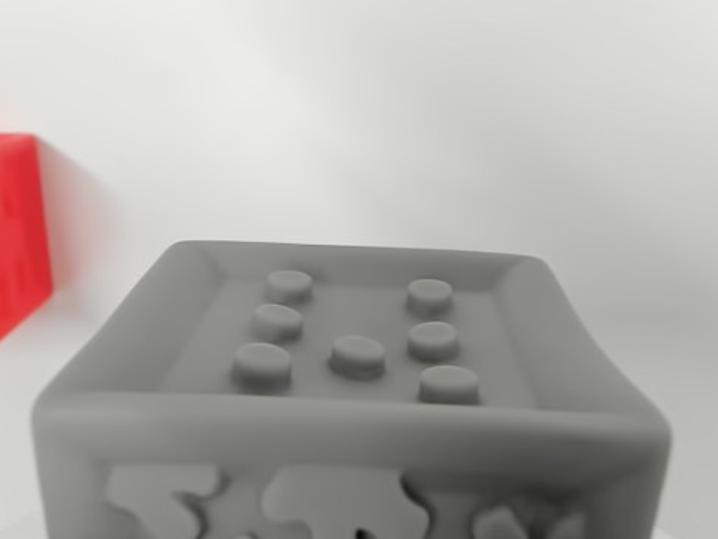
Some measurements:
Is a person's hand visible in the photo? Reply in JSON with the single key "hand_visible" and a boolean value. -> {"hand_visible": false}
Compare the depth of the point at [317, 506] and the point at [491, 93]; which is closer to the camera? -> the point at [317, 506]
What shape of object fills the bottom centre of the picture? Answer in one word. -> Cube
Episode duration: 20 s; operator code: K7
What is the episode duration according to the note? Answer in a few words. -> 20 s
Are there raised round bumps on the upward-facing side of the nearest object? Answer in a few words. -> Yes, there are.
